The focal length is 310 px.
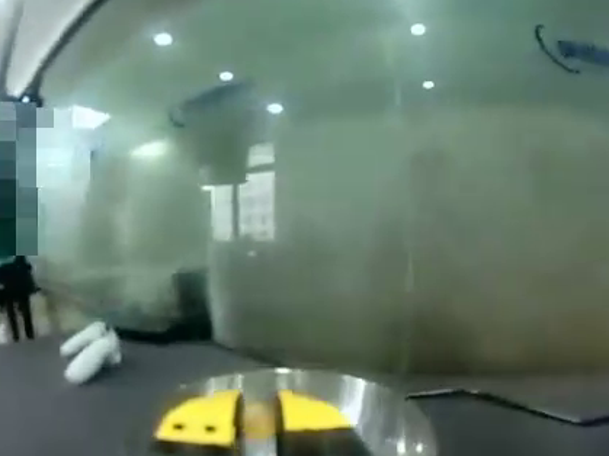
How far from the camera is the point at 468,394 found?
32.4 cm

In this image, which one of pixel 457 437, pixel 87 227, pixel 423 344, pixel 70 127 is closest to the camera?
pixel 457 437

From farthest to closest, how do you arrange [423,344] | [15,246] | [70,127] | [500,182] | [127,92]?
[70,127] > [127,92] > [15,246] > [423,344] > [500,182]

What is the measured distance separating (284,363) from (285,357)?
0.096 feet

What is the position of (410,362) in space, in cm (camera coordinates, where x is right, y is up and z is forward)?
(18.0, -21.3, 44.5)

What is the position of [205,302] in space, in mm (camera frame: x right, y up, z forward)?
(-220, -168, 644)

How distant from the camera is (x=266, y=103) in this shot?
0.56 m

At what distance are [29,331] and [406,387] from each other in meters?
0.91

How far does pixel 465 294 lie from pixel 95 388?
1.883ft

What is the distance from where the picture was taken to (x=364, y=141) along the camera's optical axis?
482mm

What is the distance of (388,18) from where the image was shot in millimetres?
449

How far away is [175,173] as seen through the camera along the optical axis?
678 mm

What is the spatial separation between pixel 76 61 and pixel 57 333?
1362 millimetres

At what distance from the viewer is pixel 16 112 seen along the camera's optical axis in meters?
0.53

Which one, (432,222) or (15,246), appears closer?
(432,222)

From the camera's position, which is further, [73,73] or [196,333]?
[73,73]

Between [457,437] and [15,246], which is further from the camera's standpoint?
[15,246]

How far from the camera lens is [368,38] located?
1.537 ft

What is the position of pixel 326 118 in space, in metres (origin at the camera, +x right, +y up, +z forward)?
(0.042, 0.191, 0.510)

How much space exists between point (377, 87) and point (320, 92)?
10.4 cm

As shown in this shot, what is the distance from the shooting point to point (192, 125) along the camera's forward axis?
649mm

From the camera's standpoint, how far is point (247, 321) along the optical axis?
0.60 meters

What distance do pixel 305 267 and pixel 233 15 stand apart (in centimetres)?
61.7
